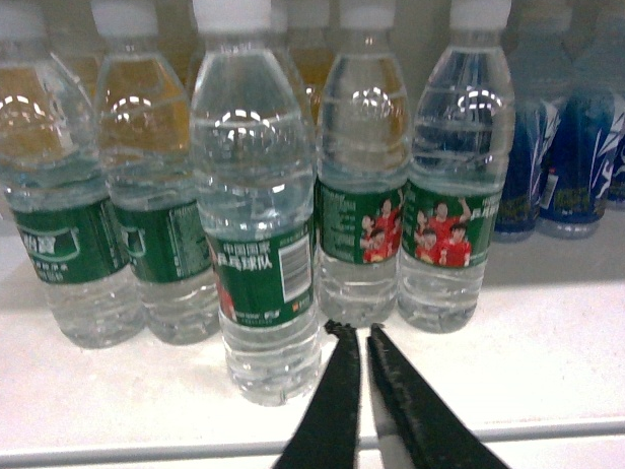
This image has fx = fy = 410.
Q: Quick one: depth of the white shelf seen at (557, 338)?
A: 11.8 in from the camera.
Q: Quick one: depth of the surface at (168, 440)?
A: 9.3 in from the camera.
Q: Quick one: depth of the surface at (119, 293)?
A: 11.4 in from the camera.
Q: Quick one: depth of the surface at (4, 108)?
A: 8.8 in from the camera.
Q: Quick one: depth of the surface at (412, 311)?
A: 12.2 in from the camera.
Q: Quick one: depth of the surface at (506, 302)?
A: 13.4 in from the camera.
